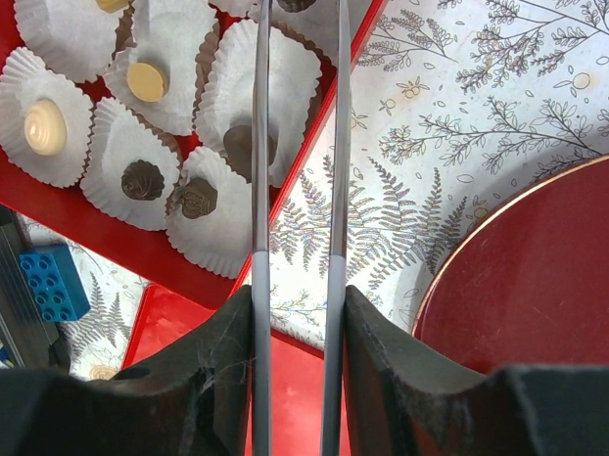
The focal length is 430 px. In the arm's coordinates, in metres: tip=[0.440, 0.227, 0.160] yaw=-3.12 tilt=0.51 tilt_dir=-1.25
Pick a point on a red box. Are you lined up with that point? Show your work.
Red box: at (139, 249)
Spot straight below the gripper: (338, 182)
Error right in the image ≈ -0.131 m
Error up in the image ≈ -0.040 m
Image right, in the arm's axes = (cos(yaw), sin(yaw)) = (cos(-3.12), sin(-3.12)) = (-1.000, -0.022)
Image up, in the arm's axes = (-sin(yaw), cos(yaw)) = (0.022, -1.000)
Move = error right * image right + error up * image up = -0.131 * (-1.000, -0.022) + (-0.040) * (0.022, -1.000) = (0.130, 0.043) m
New position = tip + move = (0.440, 0.227) + (0.130, 0.043) = (0.570, 0.270) m
Length of the move = sqrt(0.130^2 + 0.043^2) = 0.137 m
Lined up (within 0.02 m)? 0.137 >= 0.02, so no
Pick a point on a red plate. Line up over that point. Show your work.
Red plate: at (572, 284)
Spot straight below the gripper: (338, 182)
Error right in the image ≈ 0.163 m
Error up in the image ≈ -0.065 m
Image right, in the arm's axes = (cos(yaw), sin(yaw)) = (cos(-3.12), sin(-3.12)) = (-1.000, -0.022)
Image up, in the arm's axes = (-sin(yaw), cos(yaw)) = (0.022, -1.000)
Move = error right * image right + error up * image up = 0.163 * (-1.000, -0.022) + (-0.065) * (0.022, -1.000) = (-0.164, 0.061) m
New position = tip + move = (0.440, 0.227) + (-0.164, 0.061) = (0.276, 0.288) m
Length of the move = sqrt((-0.164)^2 + 0.061^2) = 0.175 m
Already lined up (within 0.02 m)? 0.175 >= 0.02, so no
